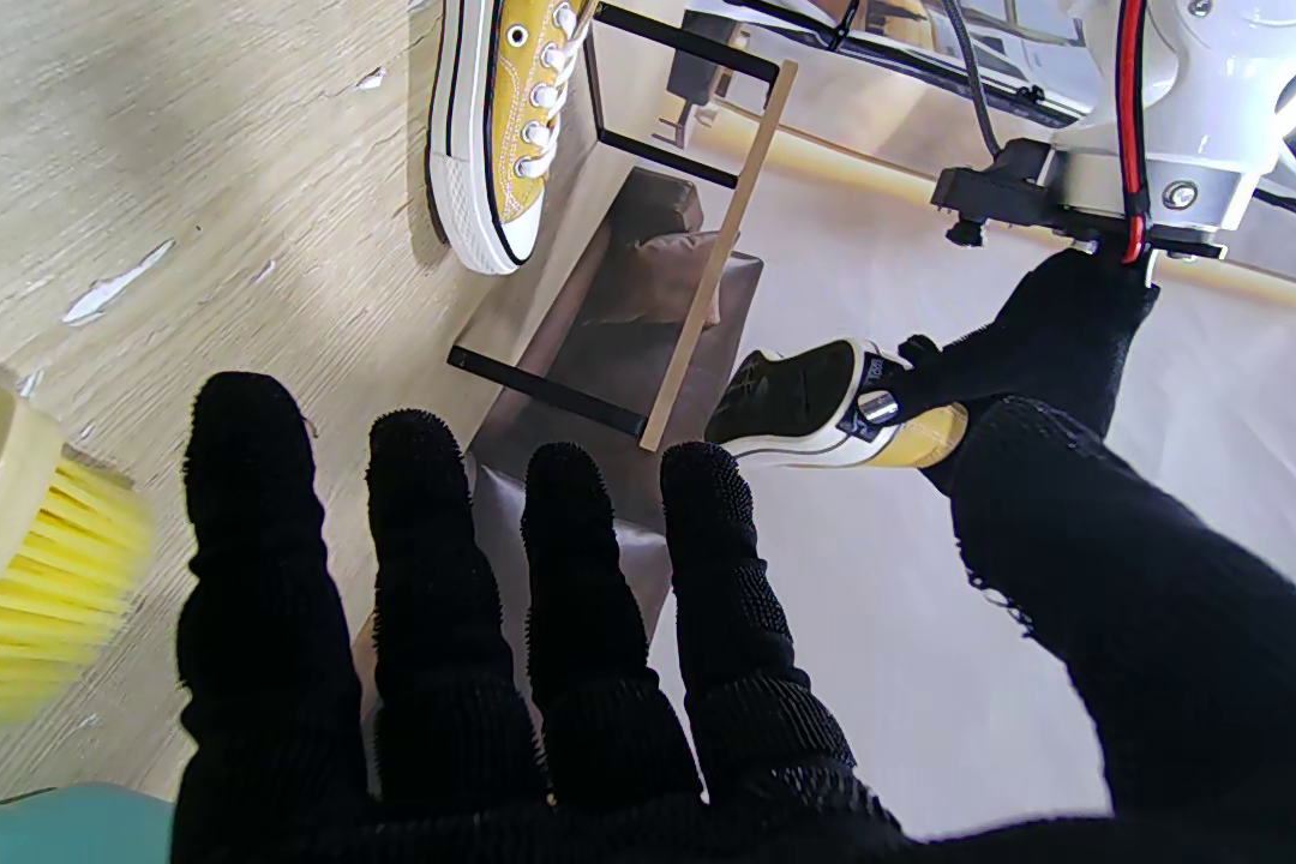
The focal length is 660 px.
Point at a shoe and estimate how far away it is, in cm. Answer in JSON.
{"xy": [511, 40], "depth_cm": 30.0}
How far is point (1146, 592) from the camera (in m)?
0.064
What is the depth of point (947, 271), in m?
0.828
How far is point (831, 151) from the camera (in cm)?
94.3
